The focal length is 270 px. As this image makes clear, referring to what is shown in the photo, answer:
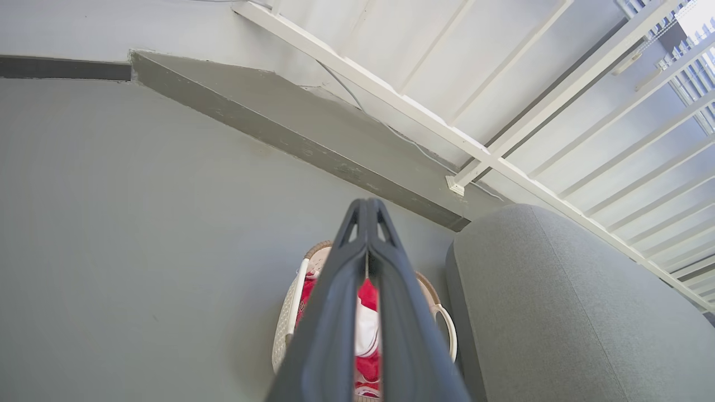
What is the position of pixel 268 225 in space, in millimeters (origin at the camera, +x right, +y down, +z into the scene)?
(-187, 70, 586)

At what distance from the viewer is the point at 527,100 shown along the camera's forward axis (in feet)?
3.222

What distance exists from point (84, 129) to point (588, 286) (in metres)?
0.971

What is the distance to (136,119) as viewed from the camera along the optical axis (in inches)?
22.28

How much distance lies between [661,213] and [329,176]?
1350 mm

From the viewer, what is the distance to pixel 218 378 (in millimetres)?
385

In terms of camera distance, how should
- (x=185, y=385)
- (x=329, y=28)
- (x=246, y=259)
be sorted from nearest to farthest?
(x=185, y=385), (x=246, y=259), (x=329, y=28)

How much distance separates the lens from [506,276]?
1.811 ft

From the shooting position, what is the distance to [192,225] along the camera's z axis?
500 mm

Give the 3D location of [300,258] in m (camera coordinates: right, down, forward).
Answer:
(-0.119, 0.139, 0.577)

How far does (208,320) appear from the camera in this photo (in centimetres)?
42.3

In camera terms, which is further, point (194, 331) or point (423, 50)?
point (423, 50)

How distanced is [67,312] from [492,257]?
28.73 inches

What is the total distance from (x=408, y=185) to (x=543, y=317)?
0.486m

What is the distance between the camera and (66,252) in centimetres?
37.4

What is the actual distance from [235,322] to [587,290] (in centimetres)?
60.6

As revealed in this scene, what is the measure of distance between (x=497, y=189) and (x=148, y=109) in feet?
4.176

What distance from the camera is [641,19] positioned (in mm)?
631

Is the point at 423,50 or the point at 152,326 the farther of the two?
the point at 423,50

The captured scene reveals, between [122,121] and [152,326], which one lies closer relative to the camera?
[152,326]

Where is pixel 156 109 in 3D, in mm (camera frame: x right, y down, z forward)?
(-455, -191, 610)

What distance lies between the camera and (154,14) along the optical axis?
0.544m

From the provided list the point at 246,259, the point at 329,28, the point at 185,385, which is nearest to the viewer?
the point at 185,385
